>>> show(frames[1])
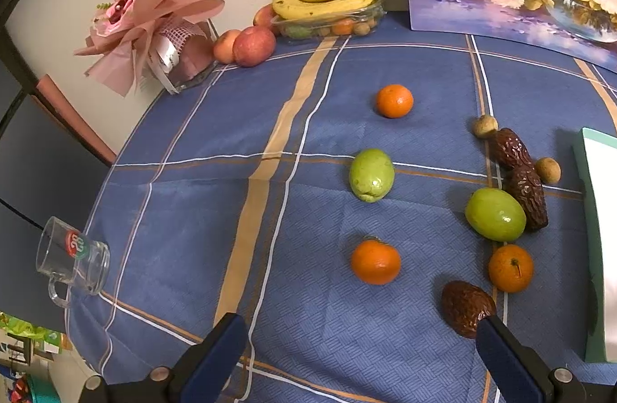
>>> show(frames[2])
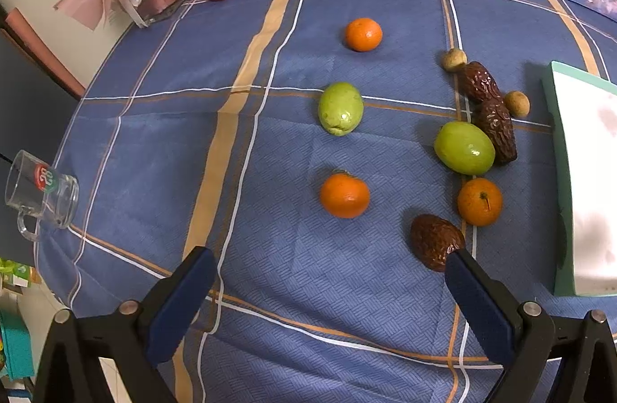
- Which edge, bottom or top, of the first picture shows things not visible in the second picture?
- Top.
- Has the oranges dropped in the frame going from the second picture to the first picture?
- Yes.
